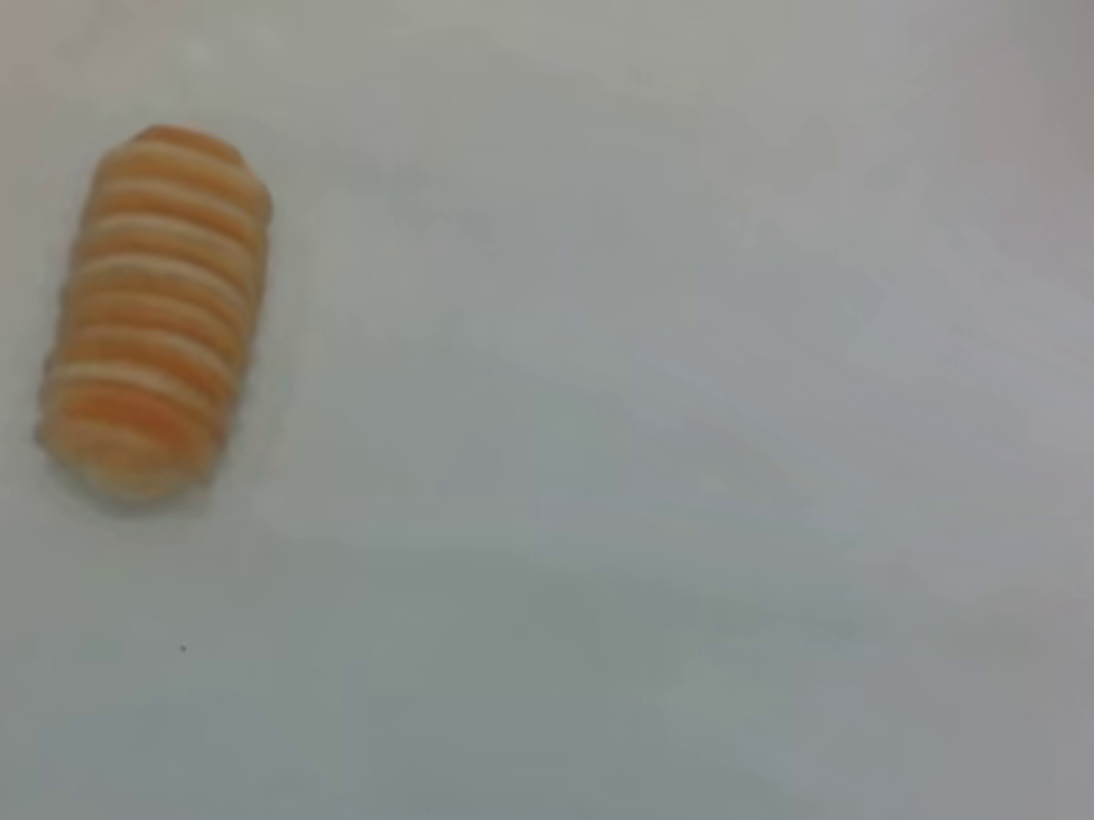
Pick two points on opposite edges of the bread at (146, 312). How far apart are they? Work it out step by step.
True span ≈ 6.2 cm
Opposite edges: (65, 294), (252, 336)
Apparent span = √((252 − 65)² + (336 − 294)²) = 192 px
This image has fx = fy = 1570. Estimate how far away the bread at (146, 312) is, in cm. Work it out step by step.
Distance = focal length × true span / apparent span = 1570 × 6.2 / 192 = 50.7 cm
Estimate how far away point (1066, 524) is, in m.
0.521
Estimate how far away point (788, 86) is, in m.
0.625
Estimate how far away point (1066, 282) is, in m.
0.578
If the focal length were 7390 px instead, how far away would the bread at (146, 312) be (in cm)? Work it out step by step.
Distance = focal length × true span / apparent span = 7390 × 6.2 / 192 = 238.6 cm
